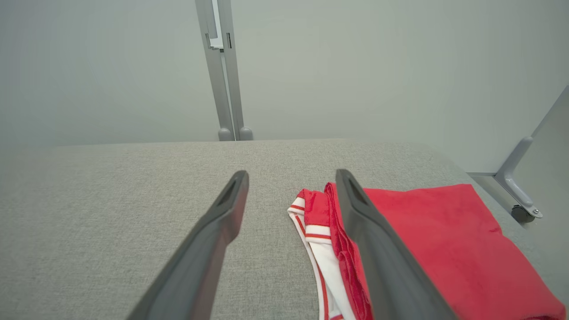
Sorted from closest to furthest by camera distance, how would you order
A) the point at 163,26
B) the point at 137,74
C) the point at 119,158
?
the point at 119,158
the point at 163,26
the point at 137,74

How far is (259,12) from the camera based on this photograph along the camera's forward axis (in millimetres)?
511

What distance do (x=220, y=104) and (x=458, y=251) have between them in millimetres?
619

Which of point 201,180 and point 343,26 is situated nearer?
point 201,180

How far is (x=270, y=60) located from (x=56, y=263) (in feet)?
1.823

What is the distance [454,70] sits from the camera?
59.7 centimetres

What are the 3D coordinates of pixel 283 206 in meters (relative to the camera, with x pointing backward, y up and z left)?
(-0.273, -0.058, 0.001)

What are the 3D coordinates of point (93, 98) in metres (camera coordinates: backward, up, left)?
(-0.606, 0.173, 0.544)

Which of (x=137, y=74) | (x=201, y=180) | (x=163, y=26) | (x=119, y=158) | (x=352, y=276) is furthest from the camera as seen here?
(x=137, y=74)

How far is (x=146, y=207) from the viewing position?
0.265 m

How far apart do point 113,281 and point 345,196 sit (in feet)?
0.764

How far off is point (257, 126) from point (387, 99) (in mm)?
405

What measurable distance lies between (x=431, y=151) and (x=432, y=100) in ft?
1.124

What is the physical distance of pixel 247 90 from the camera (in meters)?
0.627

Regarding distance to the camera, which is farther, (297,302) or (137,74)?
(137,74)

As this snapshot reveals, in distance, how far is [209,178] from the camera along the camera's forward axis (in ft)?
1.026

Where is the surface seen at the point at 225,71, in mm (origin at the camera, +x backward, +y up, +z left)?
(-594, 238, 160)

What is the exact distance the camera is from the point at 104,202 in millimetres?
269

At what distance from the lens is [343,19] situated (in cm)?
52.4

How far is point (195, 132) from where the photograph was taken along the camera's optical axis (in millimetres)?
694

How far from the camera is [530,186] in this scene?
77.2 centimetres

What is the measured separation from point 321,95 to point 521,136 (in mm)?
745

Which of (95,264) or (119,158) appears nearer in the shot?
(95,264)
